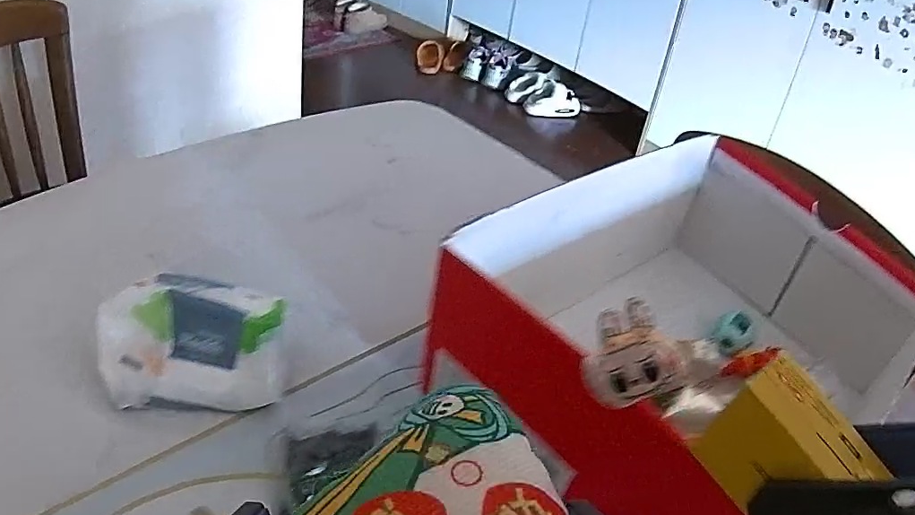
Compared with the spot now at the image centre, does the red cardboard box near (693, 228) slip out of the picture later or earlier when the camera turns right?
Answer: later
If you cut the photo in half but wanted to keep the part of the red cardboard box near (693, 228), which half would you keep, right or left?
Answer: right
